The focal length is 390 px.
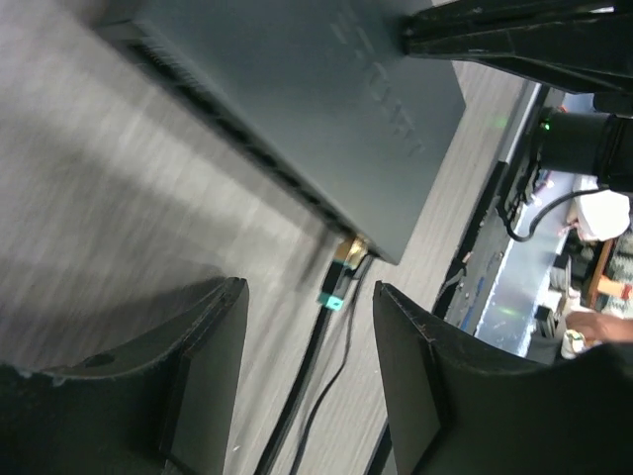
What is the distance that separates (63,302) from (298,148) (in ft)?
0.268

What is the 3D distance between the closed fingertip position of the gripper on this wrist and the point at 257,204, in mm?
38

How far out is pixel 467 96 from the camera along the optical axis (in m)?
0.277

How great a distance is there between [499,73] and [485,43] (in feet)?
0.700

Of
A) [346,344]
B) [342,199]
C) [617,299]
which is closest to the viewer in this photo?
[342,199]

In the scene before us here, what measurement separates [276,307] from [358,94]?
0.316ft

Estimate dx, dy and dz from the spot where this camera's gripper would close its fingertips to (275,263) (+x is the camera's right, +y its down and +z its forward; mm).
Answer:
(-15, -8, 19)

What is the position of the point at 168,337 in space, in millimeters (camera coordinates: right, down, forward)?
(-34, 22, 87)

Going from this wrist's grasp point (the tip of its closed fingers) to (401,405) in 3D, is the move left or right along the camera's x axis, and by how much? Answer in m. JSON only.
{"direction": "right", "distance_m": 0.025}

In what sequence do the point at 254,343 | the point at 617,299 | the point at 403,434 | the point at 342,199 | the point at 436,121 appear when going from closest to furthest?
1. the point at 403,434
2. the point at 342,199
3. the point at 254,343
4. the point at 436,121
5. the point at 617,299

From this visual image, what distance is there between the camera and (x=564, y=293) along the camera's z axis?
0.888 meters

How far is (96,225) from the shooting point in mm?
108

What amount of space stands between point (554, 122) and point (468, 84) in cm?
19.0

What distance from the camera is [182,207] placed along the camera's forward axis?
127 millimetres

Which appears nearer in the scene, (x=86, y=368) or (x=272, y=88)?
(x=86, y=368)

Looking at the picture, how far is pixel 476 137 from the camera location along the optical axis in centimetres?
31.0

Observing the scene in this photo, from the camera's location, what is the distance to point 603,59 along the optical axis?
113mm

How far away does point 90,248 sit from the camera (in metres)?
0.108

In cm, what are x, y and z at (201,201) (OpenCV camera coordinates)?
(-4.0, -1.3, 13.2)

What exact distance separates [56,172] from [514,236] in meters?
0.395

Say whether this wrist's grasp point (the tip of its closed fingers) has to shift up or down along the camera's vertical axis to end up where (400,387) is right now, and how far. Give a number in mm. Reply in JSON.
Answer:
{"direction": "down", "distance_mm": 21}

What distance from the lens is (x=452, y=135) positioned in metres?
0.213

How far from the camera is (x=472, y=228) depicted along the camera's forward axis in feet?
1.201

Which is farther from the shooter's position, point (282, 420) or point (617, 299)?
point (617, 299)

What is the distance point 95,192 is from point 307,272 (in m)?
0.102

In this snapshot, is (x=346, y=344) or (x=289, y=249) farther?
(x=346, y=344)

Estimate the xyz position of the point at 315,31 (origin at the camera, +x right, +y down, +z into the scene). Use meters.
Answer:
(-0.001, -0.064, 0.118)
